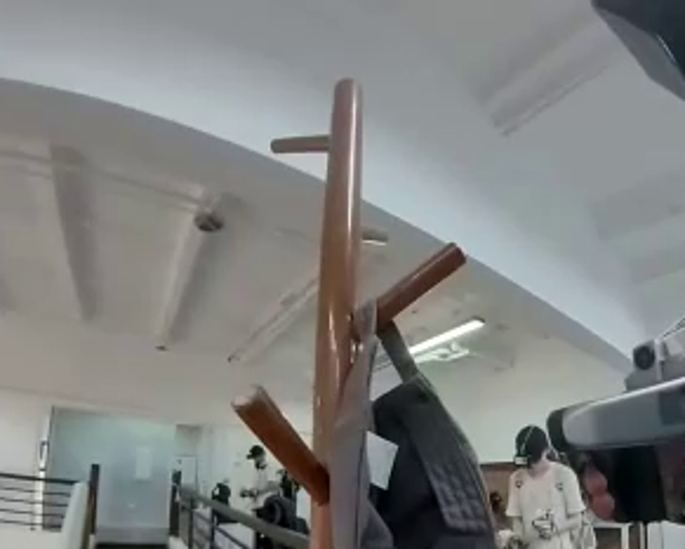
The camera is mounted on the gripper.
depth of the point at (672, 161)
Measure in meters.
2.220 meters
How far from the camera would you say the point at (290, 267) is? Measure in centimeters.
390.1 centimeters
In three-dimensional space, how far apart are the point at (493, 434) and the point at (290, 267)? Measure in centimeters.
336.9 centimeters
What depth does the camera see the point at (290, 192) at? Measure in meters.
1.190 meters
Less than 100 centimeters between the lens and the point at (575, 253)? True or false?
false
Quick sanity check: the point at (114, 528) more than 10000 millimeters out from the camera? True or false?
false
